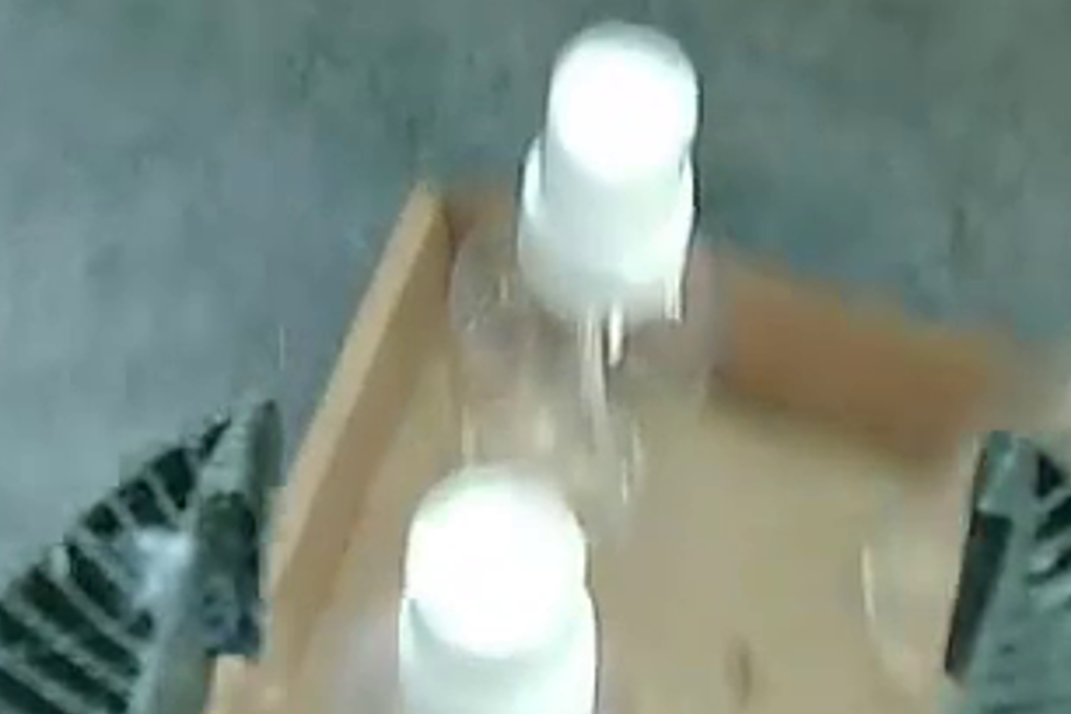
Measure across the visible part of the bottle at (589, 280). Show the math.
Actual size: about 4.1 cm
Opposite edges: (448, 290), (710, 272)
Size in the image = sqrt((710 - 448)^2 + (290 - 272)^2) = 263 px
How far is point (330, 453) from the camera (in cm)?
26.4
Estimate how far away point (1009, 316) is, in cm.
32.1
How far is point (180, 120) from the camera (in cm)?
34.5
